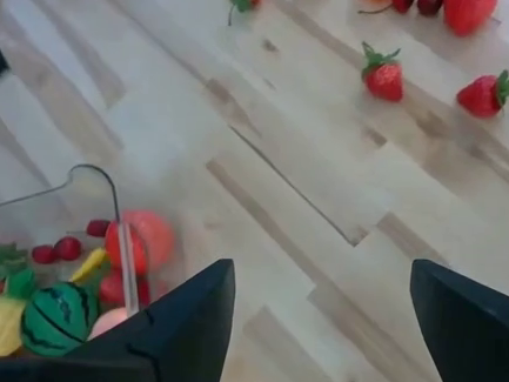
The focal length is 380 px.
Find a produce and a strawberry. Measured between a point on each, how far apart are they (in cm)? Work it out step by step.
Produce: pixel (464, 22), depth: about 32.3 cm
Strawberry: pixel (383, 72), depth: about 31.8 cm
Gap across the image: about 8.3 cm
Depth gap = 32.3 - 31.8 = 0.5 cm
Distance = sqrt(gap across the image^2 + depth gap^2) = sqrt(8.3^2 + 0.5^2) = 8.3 cm
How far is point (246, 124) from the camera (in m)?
0.37
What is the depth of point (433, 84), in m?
0.34
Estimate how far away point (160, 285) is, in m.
0.35
